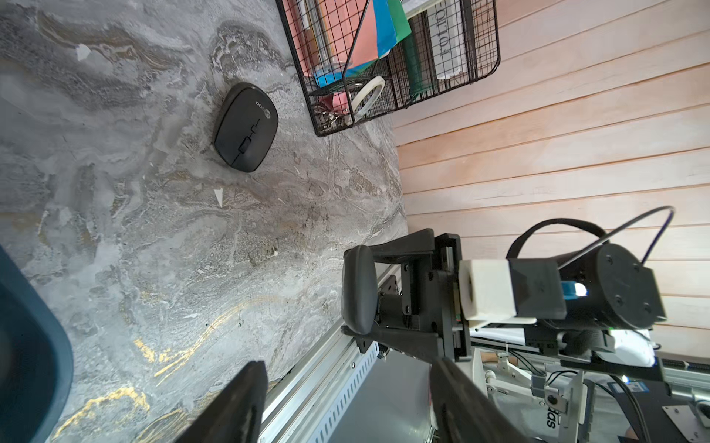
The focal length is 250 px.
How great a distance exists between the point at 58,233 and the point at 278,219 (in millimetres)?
187

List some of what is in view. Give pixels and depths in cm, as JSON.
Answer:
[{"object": "box", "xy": [359, 292], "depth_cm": 15.3}]

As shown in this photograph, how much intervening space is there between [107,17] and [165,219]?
0.493 ft

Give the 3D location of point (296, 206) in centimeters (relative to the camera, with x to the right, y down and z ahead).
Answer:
(-7.3, -2.6, 35.1)

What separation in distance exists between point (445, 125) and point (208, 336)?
2.193ft

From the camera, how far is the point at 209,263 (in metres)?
0.25

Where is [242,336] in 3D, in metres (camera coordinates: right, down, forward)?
(-0.115, 0.112, 0.271)

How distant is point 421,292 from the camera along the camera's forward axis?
24.4 cm

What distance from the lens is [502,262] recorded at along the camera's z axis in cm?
14.2

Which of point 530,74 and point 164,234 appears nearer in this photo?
point 164,234

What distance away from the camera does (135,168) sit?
20.1 centimetres

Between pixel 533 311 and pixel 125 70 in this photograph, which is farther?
pixel 125 70

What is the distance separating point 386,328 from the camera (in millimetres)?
203

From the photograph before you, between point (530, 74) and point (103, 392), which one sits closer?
point (103, 392)

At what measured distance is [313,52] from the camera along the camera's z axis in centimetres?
36.5

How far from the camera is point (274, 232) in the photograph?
0.31 m

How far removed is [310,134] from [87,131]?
25.0cm

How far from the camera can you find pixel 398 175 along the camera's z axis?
2.257 feet
